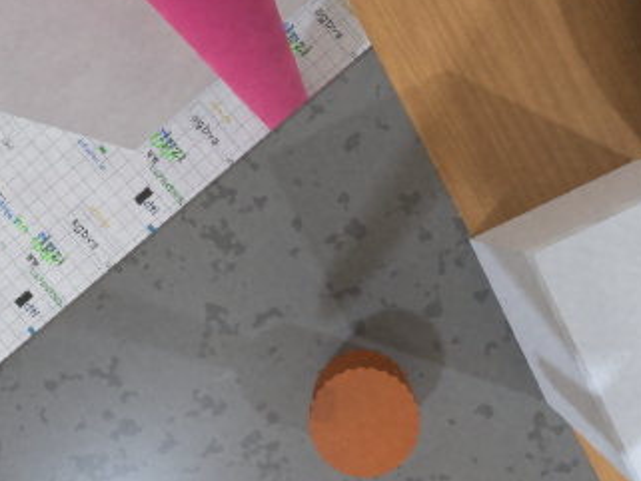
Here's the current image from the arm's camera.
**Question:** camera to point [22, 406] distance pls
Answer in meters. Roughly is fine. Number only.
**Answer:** 0.20

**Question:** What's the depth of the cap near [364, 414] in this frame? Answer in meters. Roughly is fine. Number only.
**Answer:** 0.17

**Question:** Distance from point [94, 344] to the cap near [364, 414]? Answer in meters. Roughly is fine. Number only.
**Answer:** 0.10

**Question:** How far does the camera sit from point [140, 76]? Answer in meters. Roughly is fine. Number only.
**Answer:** 0.82

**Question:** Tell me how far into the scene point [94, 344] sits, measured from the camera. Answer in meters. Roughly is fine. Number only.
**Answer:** 0.20

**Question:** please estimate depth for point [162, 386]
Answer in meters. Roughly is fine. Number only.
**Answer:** 0.20

